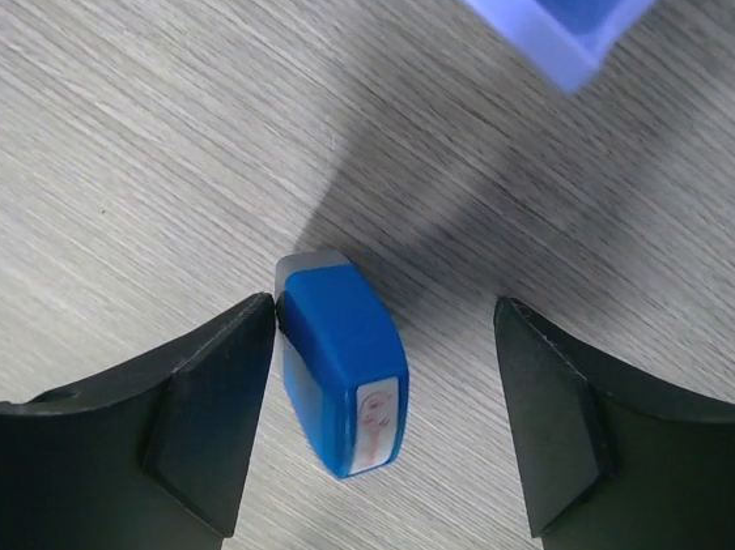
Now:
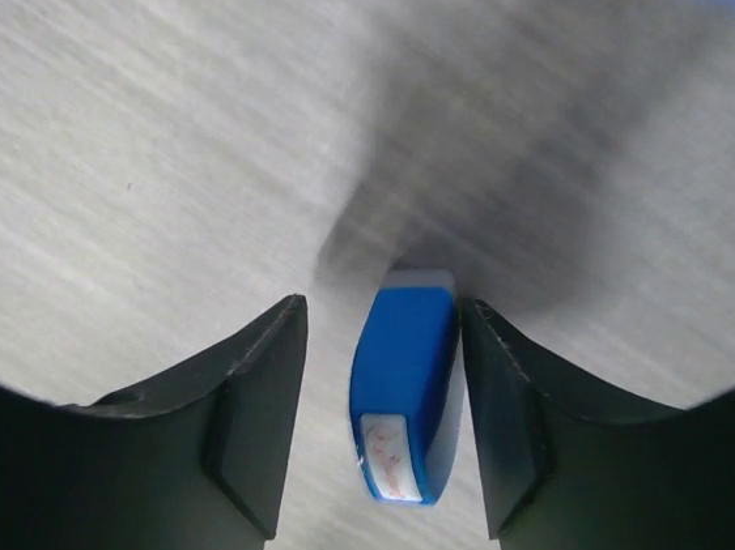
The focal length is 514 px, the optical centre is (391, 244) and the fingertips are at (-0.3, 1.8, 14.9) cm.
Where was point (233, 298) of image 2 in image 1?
[198, 319]
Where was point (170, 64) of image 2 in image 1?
[144, 101]
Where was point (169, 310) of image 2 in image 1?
[139, 330]
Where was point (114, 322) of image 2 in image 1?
[84, 341]
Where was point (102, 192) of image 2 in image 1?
[77, 217]
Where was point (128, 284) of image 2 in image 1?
[99, 305]
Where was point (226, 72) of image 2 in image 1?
[195, 110]
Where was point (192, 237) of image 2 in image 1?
[162, 261]
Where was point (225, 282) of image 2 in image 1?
[192, 305]
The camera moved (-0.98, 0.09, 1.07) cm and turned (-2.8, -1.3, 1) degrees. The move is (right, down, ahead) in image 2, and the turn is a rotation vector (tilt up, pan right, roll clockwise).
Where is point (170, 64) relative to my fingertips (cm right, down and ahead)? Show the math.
Same point in image 1: (144, 101)
Lens distortion: small
With the camera's turn undone = (144, 101) rotated by (2.8, 1.3, -1) degrees = (152, 80)
Shift in x = 152 - 170 = -18 px
Pixels from centre = 152 - 391 = -239 px
Depth = (focal length · move right - pixels from centre · move ahead) / shift = (514 · (-0.98) - (-239) · 1.07) / (-18) = (-503.72 - (-255.73)) / (-18) = -247.99 / (-18) = 13.8 cm
Right of the camera = (x - centre x) · depth / focal length = (170 - 391) · 13.8 / 514 = -5.9 cm
Down from the camera = (y - centre y) · depth / focal length = (64 - 244) · 13.8 / 514 = -4.8 cm
From the fingertips = (right, down, depth) - fingertips = (-5.9, -4.8, 13.8) - (-0.3, 1.8, 14.9) = (-5.6, -6.6, -1.1) cm
Is that point where the fingertips would close? no
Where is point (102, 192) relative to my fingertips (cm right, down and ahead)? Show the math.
Same point in image 1: (77, 217)
Lens distortion: small
With the camera's turn undone = (77, 217) rotated by (2.8, 1.3, -1) degrees = (91, 198)
Shift in x = 91 - 102 = -11 px
Pixels from centre = 91 - 391 = -300 px
Depth = (focal length · move right - pixels from centre · move ahead) / shift = (514 · (-0.98) - (-300) · 1.07) / (-11) = (-503.72 - (-321)) / (-11) = -182.72 / (-11) = 16.6 cm
Right of the camera = (x - centre x) · depth / focal length = (102 - 391) · 16.6 / 514 = -9.3 cm
Down from the camera = (y - centre y) · depth / focal length = (192 - 244) · 16.6 / 514 = -1.7 cm
From the fingertips = (right, down, depth) - fingertips = (-9.3, -1.7, 16.6) - (-0.3, 1.8, 14.9) = (-9.0, -3.5, 1.7) cm
Is that point where the fingertips would close? no
